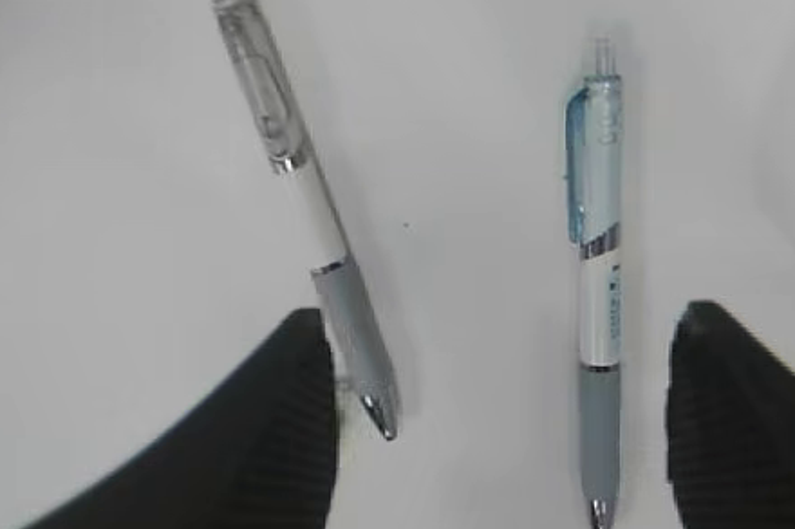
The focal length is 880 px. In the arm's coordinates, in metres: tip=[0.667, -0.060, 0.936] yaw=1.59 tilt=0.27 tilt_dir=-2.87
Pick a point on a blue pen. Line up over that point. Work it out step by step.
Blue pen: at (597, 343)
Spot straight below the gripper: (521, 150)
Gap right in the picture ≈ 0.022 m
Gap up in the picture ≈ -0.053 m
Picture right, in the arm's axes = (cos(yaw), sin(yaw)) = (cos(1.59), sin(1.59)) = (-0.019, 1.000)
Picture up, in the arm's axes = (-sin(yaw), cos(yaw)) = (-1.000, -0.019)
Move = gap right × picture right + gap up × picture up = 0.022 × (-0.019, 1.000) + (-0.053) × (-1.000, -0.019) = (0.053, 0.023) m
Target = tip + move = (0.667, -0.060) + (0.053, 0.023) = (0.720, -0.037) m
Length of the move = √(0.053² + 0.023²) = 0.058 m
Lined up before moving (within 0.02 m)? 0.058 ≥ 0.02, so no
